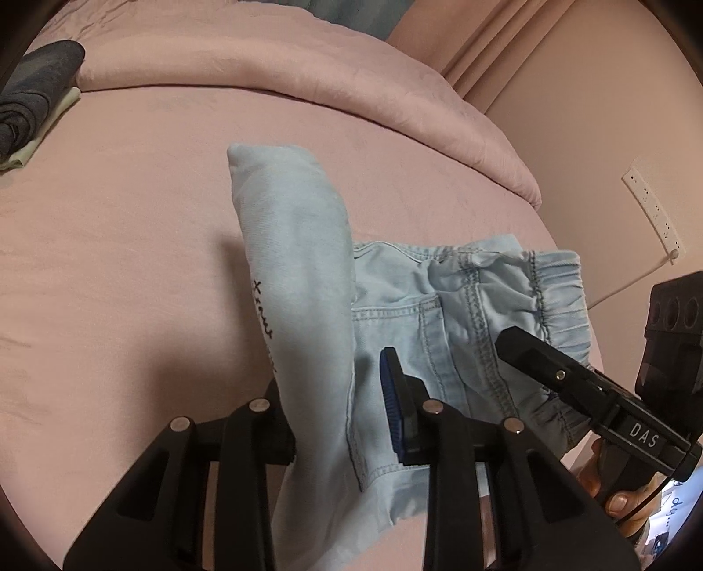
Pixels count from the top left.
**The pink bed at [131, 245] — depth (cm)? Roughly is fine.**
~14 cm

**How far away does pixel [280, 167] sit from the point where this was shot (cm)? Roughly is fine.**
~10 cm

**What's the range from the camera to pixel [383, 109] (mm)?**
~391 mm

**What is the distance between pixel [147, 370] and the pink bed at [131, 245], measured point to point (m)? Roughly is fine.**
~0.09 m

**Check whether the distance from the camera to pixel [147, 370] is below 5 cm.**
no

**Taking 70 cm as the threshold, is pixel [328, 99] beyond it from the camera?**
no

